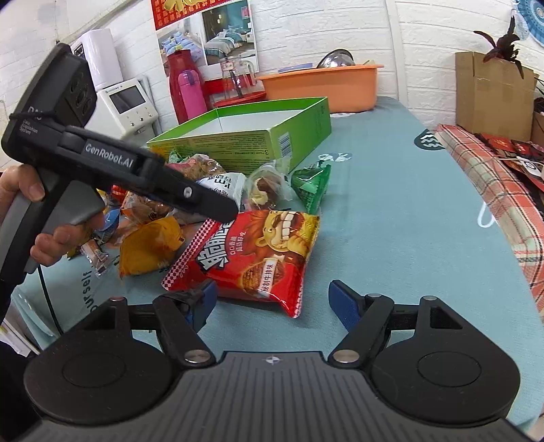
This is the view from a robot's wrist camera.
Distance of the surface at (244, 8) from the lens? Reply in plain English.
It's 60.2 cm away.
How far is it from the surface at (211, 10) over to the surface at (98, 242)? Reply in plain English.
Around 83.2 cm, point to point.
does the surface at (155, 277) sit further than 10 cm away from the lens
Yes
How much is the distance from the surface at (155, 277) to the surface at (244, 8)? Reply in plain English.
It's about 84.3 cm.
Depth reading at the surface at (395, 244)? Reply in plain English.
I'd say 18.3 cm.
